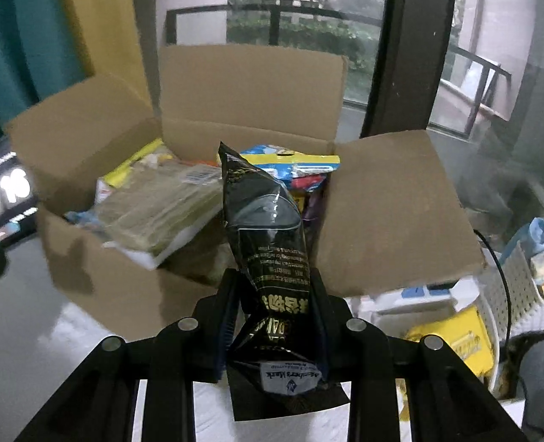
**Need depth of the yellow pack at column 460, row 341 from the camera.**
The camera is 17.9 cm from the yellow pack at column 460, row 341.

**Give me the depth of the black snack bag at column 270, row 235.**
Roughly 11.4 cm from the viewpoint.

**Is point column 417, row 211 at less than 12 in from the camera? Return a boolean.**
true

